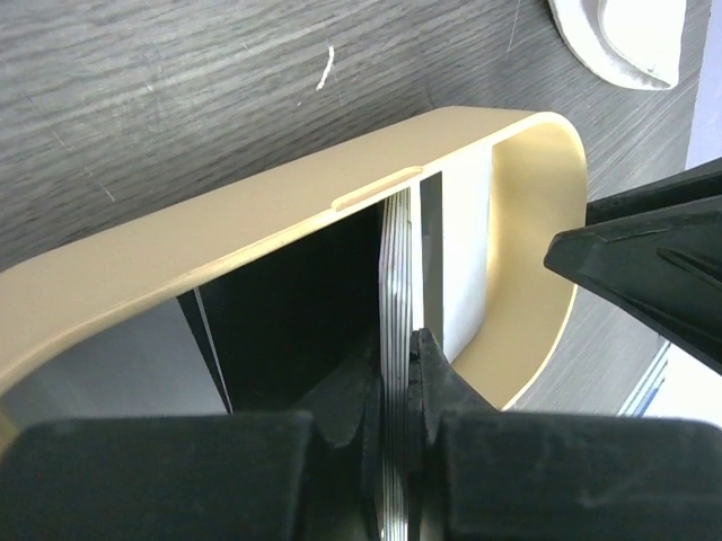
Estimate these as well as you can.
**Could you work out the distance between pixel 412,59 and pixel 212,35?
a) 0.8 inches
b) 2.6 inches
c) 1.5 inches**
b) 2.6 inches

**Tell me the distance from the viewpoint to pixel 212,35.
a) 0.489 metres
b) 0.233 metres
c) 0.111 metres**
c) 0.111 metres

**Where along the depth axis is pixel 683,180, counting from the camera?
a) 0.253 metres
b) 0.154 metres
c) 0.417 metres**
b) 0.154 metres

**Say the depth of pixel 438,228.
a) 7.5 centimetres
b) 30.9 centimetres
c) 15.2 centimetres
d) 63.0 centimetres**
c) 15.2 centimetres

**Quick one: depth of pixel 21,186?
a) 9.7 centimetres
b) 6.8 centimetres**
a) 9.7 centimetres

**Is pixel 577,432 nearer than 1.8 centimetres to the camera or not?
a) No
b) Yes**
a) No

